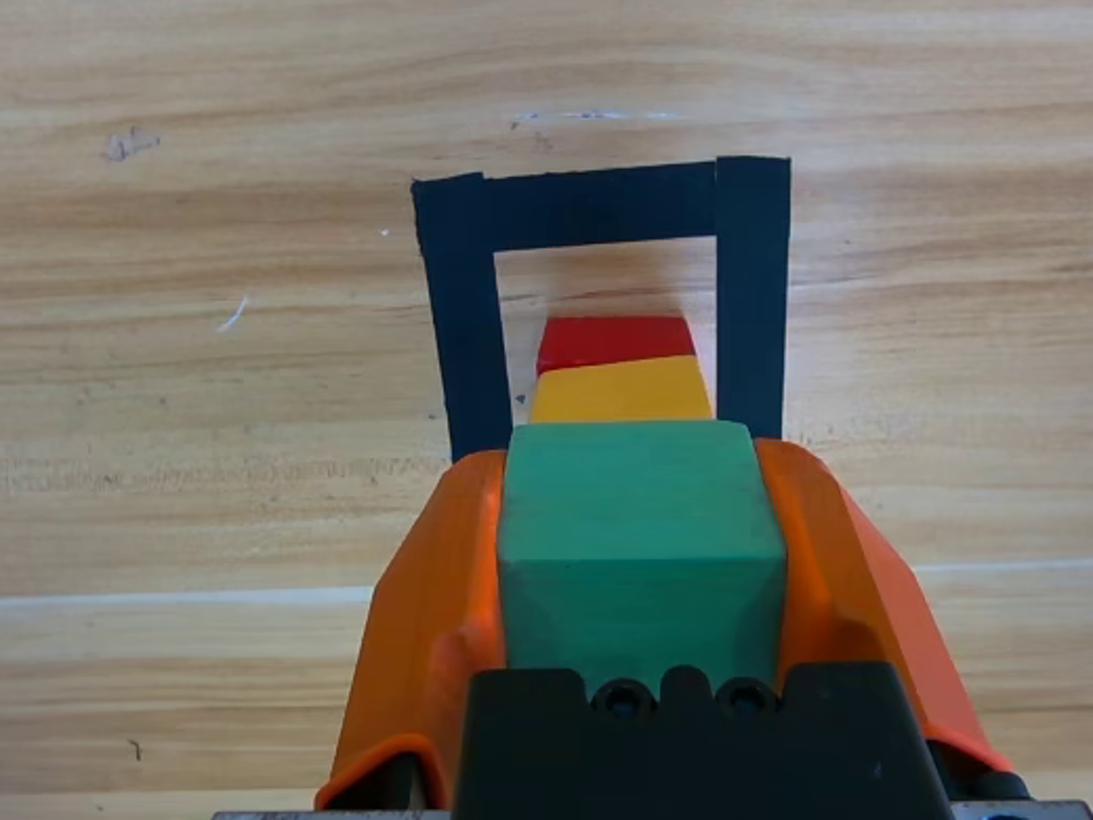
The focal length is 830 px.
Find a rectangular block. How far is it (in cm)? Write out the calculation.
Location: (637, 549)
Edge pixels: (499, 561), (782, 552)
Span in the image = √((782 − 499)² + (561 − 552)²) = 283 px
Actual span ≈ 3.9 cm
Distance from the camera = focal length × actual span / span in the image = 830 × 3.9 / 283 = 11.4 cm
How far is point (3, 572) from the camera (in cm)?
28.3
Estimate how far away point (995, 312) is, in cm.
23.4
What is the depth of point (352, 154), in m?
0.223
